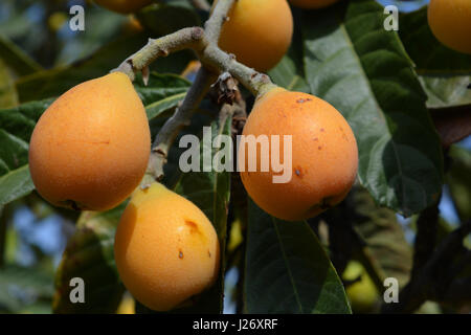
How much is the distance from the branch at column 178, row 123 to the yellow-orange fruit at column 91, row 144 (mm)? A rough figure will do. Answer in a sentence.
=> The yellow-orange fruit at column 91, row 144 lies at a distance from the branch at column 178, row 123 of about 57 mm.
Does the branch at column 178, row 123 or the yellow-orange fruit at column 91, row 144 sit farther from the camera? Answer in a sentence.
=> Of the pair the branch at column 178, row 123 and the yellow-orange fruit at column 91, row 144, the one farther out is the branch.
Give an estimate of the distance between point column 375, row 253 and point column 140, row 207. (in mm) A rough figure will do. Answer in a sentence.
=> The vector from point column 375, row 253 to point column 140, row 207 has a length of 211 mm.
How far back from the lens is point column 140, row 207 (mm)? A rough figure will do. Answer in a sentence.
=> The estimated depth of point column 140, row 207 from the camera is 319 mm.
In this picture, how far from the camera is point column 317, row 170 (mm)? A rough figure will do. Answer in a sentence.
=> From the viewpoint of this photo, point column 317, row 170 is 289 mm away.
